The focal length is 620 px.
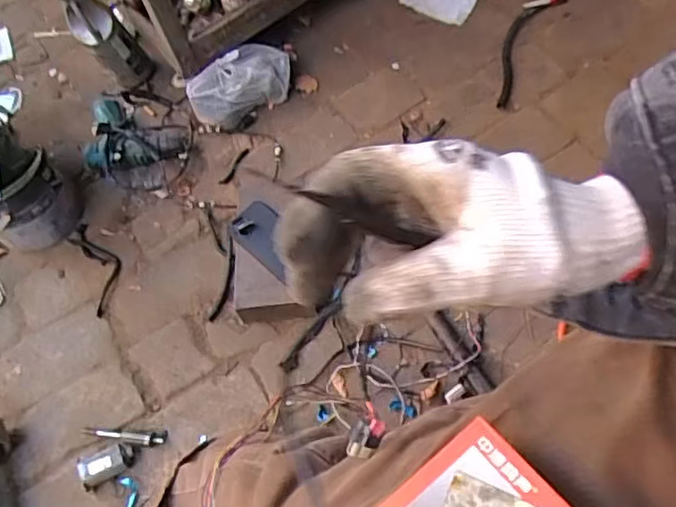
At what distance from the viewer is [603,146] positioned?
1.02m

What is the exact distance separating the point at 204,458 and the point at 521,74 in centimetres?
85.9

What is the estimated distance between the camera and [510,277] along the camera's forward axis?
25.3cm

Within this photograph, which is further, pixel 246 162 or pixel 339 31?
pixel 339 31

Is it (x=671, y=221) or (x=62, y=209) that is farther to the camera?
(x=62, y=209)

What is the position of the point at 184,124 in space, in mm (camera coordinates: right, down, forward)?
(-275, -231, 1102)

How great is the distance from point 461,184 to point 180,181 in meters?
0.87

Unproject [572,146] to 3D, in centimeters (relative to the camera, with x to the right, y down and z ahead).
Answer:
(39.6, -18.0, 103.9)

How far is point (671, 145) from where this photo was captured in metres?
0.27

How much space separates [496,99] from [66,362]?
842 mm

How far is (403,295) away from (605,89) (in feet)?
3.32

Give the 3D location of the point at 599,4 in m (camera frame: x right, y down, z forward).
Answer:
(0.509, -0.484, 1.199)

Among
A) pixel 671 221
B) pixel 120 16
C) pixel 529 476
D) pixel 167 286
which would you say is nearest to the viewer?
pixel 671 221

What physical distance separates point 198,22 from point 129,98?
181mm

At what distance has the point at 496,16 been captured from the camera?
1207 millimetres

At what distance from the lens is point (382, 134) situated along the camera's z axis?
1.11 metres

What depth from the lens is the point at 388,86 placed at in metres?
1.14

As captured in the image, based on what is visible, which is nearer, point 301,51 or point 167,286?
point 167,286

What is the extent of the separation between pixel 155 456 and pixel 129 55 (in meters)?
0.67

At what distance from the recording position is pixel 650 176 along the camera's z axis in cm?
27.1

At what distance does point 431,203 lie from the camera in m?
0.26

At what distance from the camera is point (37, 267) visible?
1.01 meters

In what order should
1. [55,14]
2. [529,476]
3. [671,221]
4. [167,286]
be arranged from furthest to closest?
[55,14]
[167,286]
[529,476]
[671,221]
